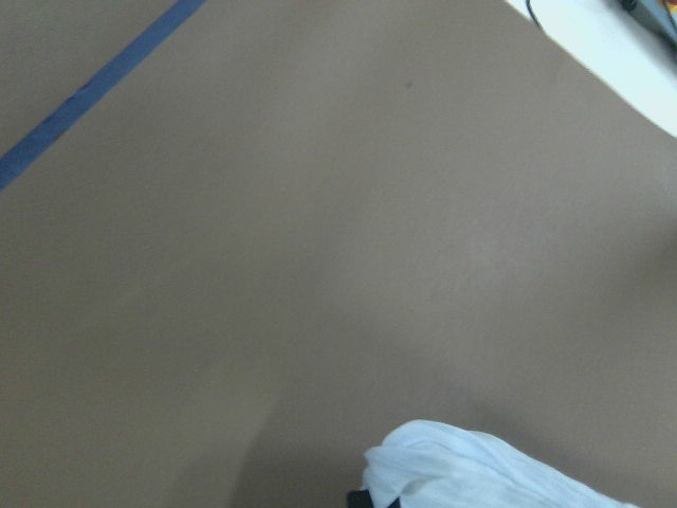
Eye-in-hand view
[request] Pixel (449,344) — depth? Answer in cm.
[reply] 27
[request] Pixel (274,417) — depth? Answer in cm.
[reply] 22
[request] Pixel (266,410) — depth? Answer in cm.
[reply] 22
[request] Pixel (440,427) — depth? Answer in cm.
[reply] 20
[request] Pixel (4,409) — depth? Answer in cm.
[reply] 18
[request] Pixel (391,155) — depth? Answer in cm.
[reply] 30
